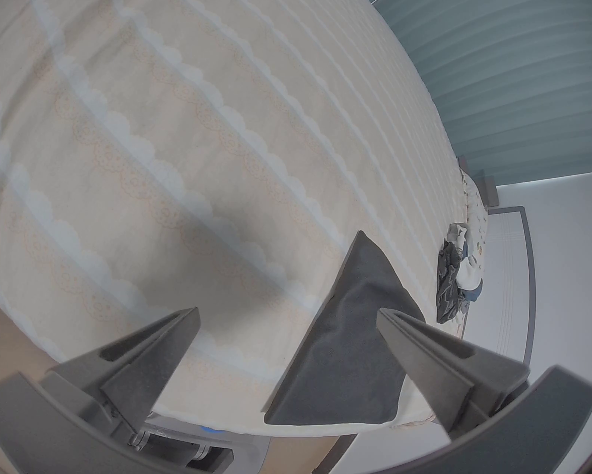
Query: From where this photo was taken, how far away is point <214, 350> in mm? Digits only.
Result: 128
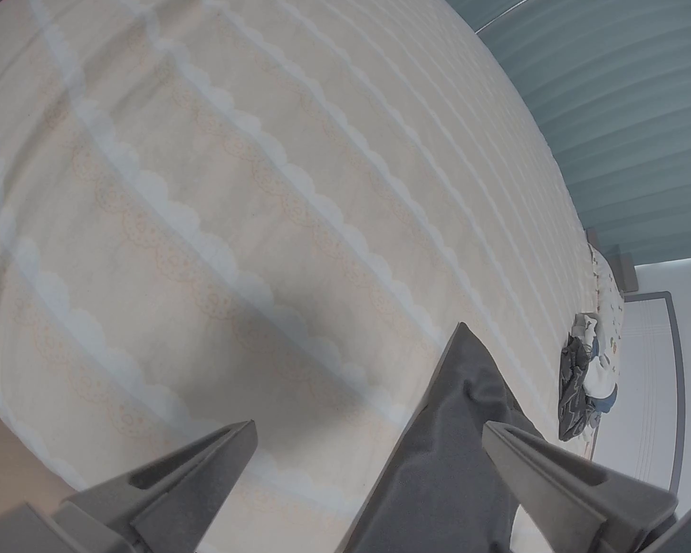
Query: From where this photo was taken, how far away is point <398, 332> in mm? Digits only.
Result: 184
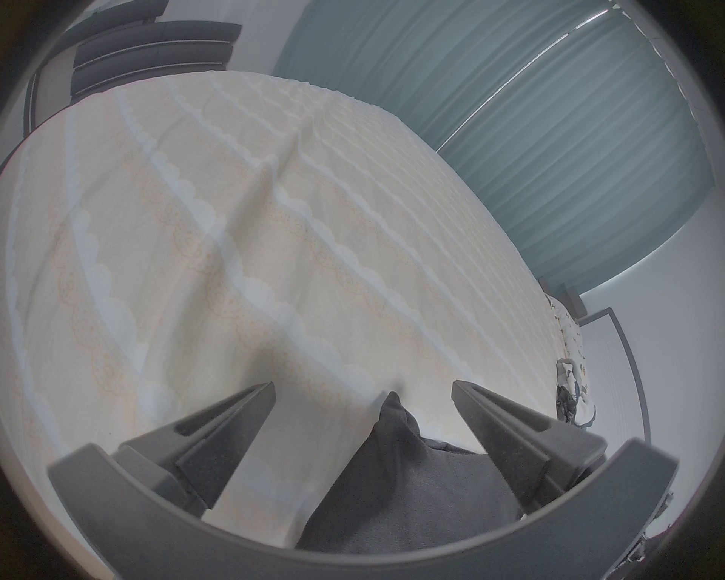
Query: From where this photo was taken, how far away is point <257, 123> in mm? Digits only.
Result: 167
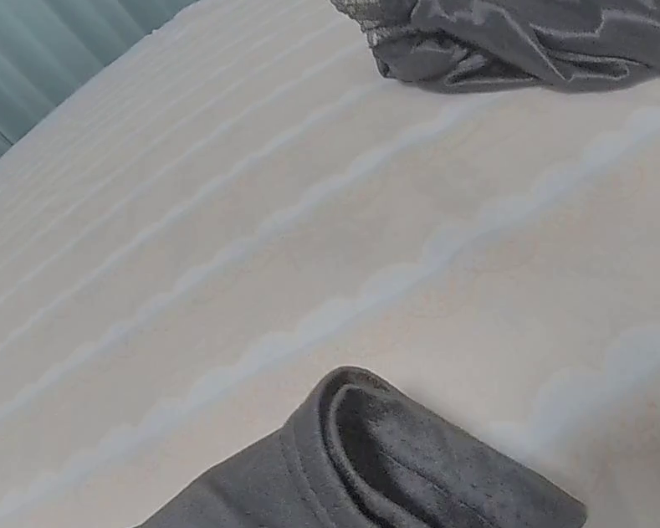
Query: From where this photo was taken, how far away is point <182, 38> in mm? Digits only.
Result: 710
